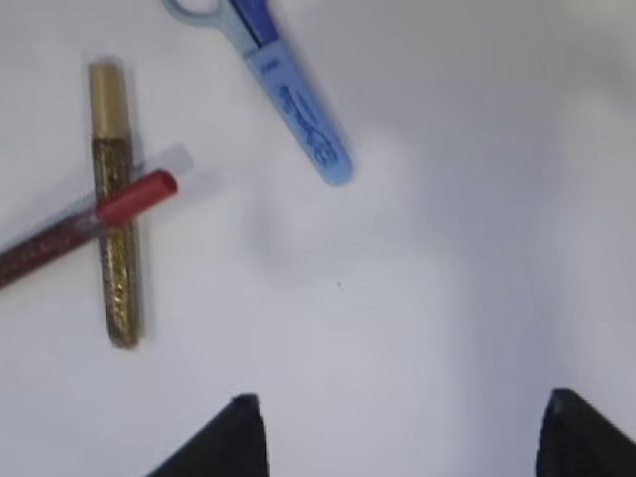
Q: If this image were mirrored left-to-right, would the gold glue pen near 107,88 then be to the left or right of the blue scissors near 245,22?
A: right
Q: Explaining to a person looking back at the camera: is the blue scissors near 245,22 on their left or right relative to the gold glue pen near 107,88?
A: left
